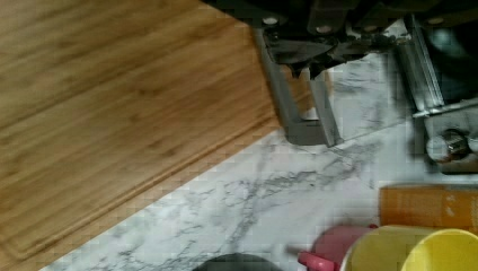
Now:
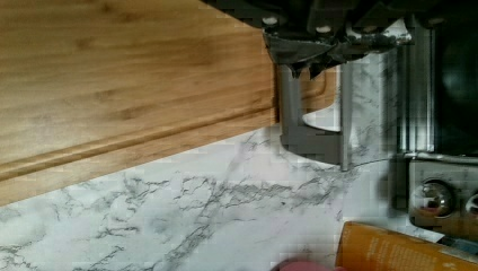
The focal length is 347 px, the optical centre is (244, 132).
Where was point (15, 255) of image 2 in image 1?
[129, 257]
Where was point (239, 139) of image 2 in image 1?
[258, 146]
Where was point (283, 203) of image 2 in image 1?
[312, 185]
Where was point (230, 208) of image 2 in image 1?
[266, 198]
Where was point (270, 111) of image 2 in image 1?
[273, 119]
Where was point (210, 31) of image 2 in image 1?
[210, 79]
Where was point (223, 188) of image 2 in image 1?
[257, 184]
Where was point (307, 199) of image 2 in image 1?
[334, 177]
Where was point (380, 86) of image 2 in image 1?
[380, 66]
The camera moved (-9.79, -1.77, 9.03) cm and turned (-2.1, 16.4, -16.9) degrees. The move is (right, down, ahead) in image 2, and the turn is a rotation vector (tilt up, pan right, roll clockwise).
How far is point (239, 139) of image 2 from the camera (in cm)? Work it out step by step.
Same point in image 1: (258, 146)
Lens distortion: small
Without the rotation = (258, 146) rotated by (2.1, -16.4, 16.9) degrees = (155, 122)
Shift in x = 155 - 239 = -84 px
Pixels from centre = 155 - 244 = -89 px
Depth = (focal length * move right - pixels from centre * move ahead) / shift = (347 * (-9.79) - (-89) * 9.03) / (-84) = (-3397.13 - (-803.67)) / (-84) = -2593.46 / (-84) = 30.9 cm
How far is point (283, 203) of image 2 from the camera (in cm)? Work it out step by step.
Same point in image 1: (312, 185)
Lens distortion: small
Without the rotation = (312, 185) rotated by (2.1, -16.4, 16.9) degrees = (197, 174)
Shift in x = 197 - 283 = -86 px
Pixels from centre = 197 - 244 = -47 px
Depth = (focal length * move right - pixels from centre * move ahead) / shift = (347 * (-9.79) - (-47) * 9.03) / (-86) = (-3397.13 - (-424.41)) / (-86) = -2972.72 / (-86) = 34.6 cm
